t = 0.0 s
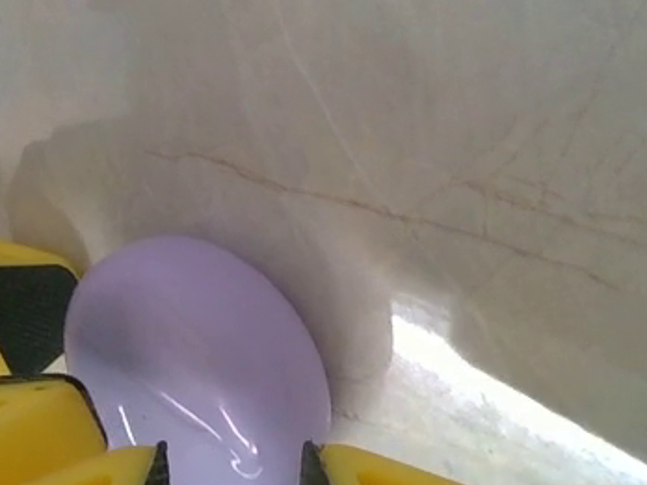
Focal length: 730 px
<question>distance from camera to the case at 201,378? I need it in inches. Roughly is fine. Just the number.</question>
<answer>4</answer>
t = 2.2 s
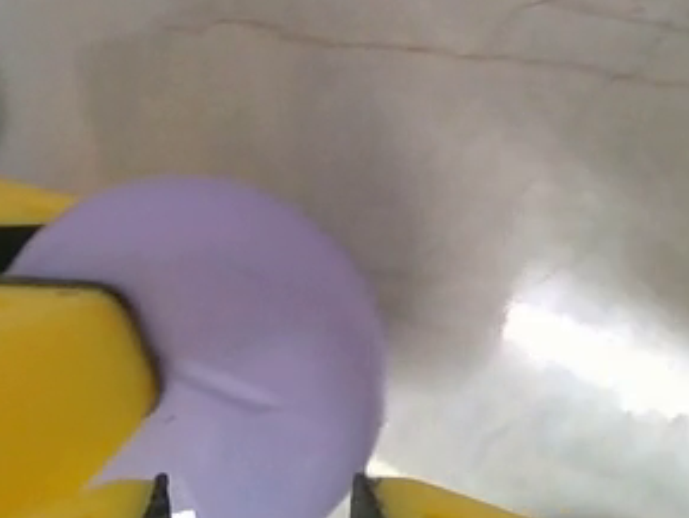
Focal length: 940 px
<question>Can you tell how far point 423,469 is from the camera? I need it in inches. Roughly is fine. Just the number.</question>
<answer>5</answer>
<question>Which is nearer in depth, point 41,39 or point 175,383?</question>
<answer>point 175,383</answer>
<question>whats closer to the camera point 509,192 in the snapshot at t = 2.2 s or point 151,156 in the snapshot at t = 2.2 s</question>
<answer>point 509,192 in the snapshot at t = 2.2 s</answer>
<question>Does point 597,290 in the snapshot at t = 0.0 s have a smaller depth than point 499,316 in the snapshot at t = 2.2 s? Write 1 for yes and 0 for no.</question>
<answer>1</answer>
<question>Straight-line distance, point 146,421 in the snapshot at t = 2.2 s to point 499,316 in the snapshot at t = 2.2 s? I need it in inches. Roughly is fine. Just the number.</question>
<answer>2</answer>
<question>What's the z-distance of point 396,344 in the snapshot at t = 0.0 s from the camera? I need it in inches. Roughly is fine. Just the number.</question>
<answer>4</answer>
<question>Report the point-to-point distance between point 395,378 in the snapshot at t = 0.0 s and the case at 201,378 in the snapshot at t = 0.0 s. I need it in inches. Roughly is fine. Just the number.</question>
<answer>1</answer>
